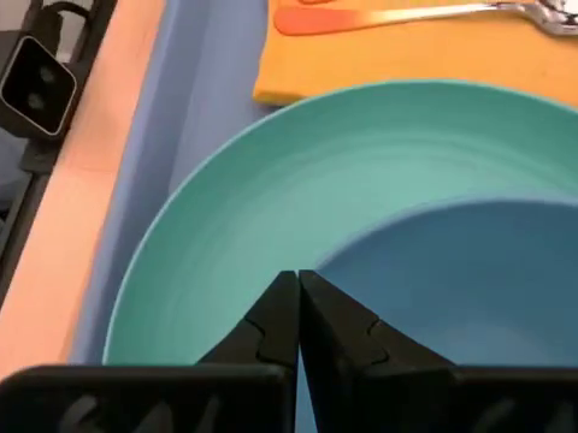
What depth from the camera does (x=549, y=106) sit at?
17.3cm

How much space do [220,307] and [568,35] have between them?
226 millimetres

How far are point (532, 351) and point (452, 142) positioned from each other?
9.6 cm

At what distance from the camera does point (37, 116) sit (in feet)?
0.691

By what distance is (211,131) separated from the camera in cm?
22.4

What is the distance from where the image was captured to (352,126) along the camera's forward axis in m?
0.193

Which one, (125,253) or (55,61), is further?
(55,61)

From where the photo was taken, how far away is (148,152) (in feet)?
0.672

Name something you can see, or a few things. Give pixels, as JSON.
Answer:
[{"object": "teal bowl", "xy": [496, 289]}]

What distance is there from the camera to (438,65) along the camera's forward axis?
0.710 ft

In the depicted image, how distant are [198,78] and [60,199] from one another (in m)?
0.111

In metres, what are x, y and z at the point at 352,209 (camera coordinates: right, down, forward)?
(0.029, -0.003, 0.189)

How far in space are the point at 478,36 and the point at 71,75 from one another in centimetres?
23.8

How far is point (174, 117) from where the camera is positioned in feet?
0.732

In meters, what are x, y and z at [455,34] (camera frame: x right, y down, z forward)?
(0.091, -0.101, 0.222)

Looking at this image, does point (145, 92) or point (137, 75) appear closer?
point (145, 92)

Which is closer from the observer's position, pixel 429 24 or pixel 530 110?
pixel 530 110

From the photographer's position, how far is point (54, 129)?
22.3 centimetres
